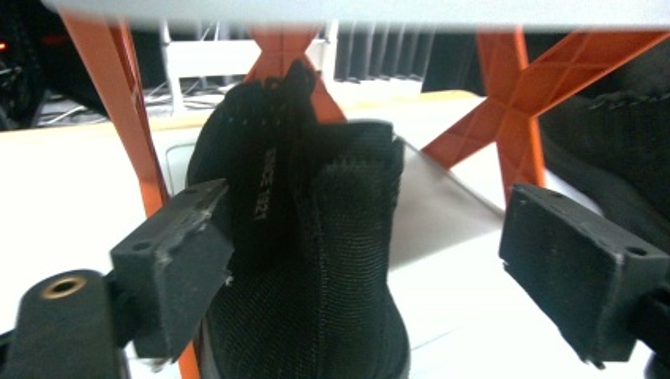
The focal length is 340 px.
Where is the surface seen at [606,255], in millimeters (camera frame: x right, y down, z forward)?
(53, 13, 67)

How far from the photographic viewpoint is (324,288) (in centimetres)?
9.0

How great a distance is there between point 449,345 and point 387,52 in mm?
2428

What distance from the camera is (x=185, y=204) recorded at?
0.269 feet

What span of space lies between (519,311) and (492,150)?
0.741ft

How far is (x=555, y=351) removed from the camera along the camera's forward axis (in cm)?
18.7

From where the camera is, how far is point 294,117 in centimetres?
17.1

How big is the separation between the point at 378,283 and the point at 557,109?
367 mm

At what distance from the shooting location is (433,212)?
0.874 ft

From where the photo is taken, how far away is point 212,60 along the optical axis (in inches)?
62.36

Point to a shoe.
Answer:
(316, 261)

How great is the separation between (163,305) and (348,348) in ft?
0.17

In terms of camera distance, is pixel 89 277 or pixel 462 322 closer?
pixel 89 277

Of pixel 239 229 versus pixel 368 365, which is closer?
pixel 368 365

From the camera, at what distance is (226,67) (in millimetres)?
1631

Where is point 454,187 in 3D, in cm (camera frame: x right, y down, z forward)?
(10.3, -0.2, 29.8)

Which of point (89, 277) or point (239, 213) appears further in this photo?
point (239, 213)

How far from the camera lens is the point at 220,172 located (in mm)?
165
